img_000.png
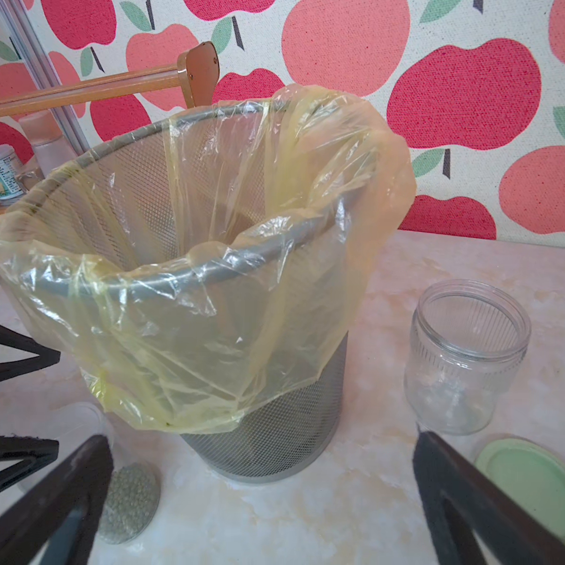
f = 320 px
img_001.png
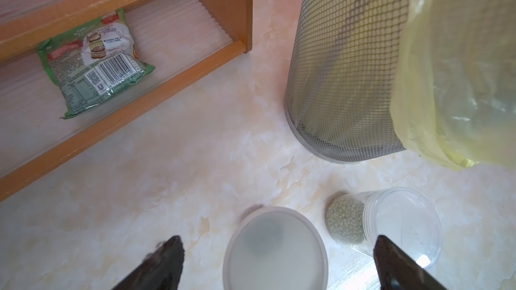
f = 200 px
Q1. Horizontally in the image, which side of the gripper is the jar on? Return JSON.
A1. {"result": "right"}

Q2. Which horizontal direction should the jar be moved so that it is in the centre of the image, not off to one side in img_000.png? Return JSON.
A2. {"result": "left"}

